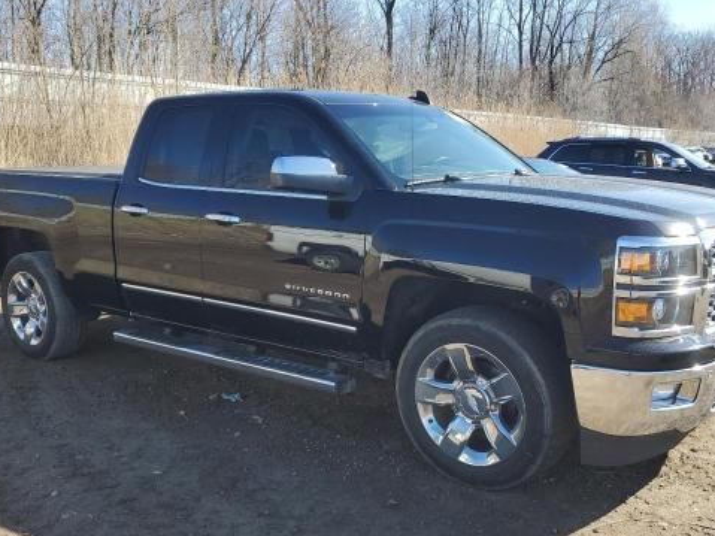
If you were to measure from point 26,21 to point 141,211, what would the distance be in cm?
1109

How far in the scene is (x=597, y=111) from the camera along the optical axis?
5518 centimetres

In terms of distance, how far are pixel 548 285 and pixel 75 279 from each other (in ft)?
12.0

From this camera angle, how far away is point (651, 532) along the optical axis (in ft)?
11.2

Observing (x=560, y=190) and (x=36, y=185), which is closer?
(x=560, y=190)

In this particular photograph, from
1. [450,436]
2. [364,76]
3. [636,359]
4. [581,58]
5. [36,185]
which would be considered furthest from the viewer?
[581,58]

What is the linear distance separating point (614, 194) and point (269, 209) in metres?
1.86

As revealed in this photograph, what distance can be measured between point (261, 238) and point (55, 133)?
1098cm

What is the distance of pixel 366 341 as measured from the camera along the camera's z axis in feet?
13.5

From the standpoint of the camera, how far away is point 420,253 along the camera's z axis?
377 cm

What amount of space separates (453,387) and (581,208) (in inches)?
41.9

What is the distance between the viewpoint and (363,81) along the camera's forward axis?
69.3ft

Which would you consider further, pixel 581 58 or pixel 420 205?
pixel 581 58

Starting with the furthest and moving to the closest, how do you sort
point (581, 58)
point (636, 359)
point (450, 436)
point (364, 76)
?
point (581, 58) → point (364, 76) → point (450, 436) → point (636, 359)

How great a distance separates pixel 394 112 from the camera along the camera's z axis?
15.6ft

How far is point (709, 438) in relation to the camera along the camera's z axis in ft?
14.5

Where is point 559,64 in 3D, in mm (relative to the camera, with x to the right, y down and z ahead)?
(16165, -16275, 61817)

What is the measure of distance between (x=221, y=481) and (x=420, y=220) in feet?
5.51

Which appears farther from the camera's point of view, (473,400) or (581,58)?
(581,58)

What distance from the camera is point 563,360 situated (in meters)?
3.57

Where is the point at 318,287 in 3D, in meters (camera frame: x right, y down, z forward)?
(-0.21, 0.11, 4.20)

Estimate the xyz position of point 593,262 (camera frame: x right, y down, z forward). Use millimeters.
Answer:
(1013, -26, 3304)

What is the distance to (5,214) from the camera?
6111 millimetres
